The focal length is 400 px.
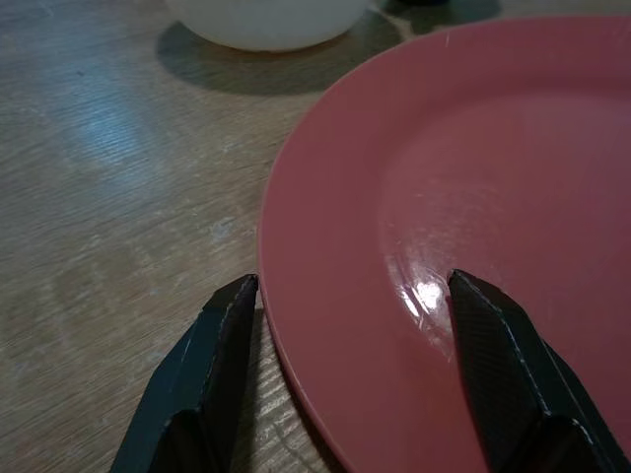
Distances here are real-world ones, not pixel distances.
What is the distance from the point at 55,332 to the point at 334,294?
7.9cm

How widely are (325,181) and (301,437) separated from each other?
0.07m

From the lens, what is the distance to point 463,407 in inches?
3.53

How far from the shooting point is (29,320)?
4.45 inches

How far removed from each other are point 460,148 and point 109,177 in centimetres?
13.3

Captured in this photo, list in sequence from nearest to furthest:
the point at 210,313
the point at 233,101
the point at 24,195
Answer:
the point at 210,313 < the point at 24,195 < the point at 233,101

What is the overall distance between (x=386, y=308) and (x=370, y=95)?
3.16 inches

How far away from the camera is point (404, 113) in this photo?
148 millimetres

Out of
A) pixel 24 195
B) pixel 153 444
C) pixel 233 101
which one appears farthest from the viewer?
pixel 233 101

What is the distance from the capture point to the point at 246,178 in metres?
0.16

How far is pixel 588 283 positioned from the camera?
0.12 metres

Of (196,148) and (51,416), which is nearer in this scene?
(51,416)

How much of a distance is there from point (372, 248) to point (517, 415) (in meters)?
0.06

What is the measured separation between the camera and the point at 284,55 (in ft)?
0.73

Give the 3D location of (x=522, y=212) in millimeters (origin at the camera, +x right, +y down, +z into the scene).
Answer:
(65, -8, 130)

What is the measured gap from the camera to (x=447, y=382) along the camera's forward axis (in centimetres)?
9.4

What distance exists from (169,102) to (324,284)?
137mm

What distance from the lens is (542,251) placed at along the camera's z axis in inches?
4.77

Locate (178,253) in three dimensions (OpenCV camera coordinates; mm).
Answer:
(-47, 5, 132)

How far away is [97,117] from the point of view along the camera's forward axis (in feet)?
0.59

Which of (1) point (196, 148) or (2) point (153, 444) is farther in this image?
(1) point (196, 148)

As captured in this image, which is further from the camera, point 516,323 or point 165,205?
point 165,205

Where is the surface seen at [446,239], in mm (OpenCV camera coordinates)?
(38, 1, 122)
